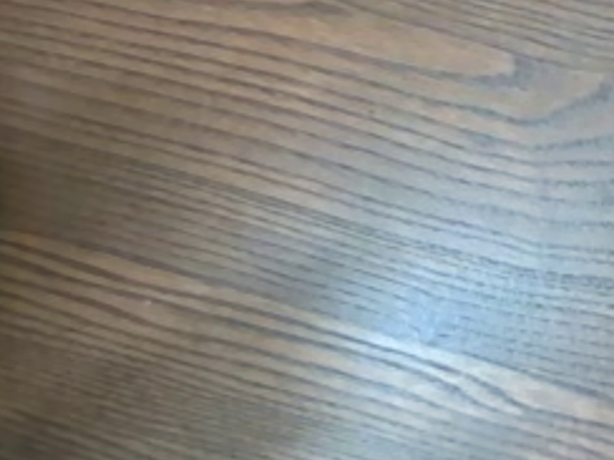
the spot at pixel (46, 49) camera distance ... 332 millimeters.
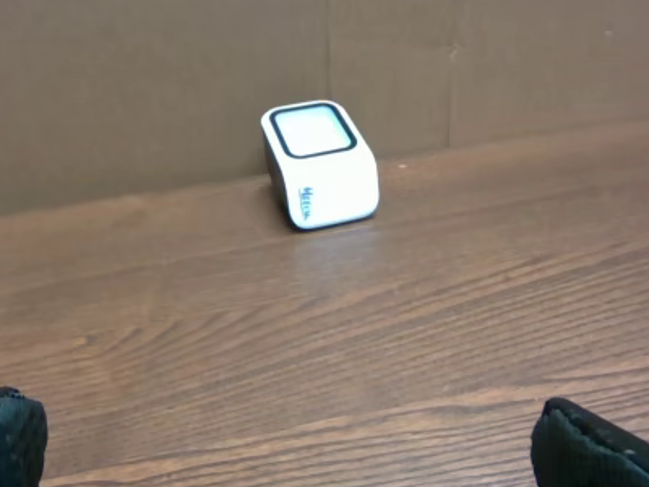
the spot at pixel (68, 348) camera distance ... 372 millimeters.
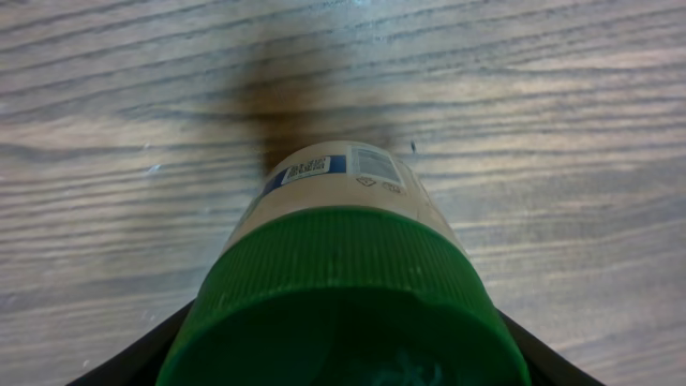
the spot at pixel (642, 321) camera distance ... 209 millimeters.
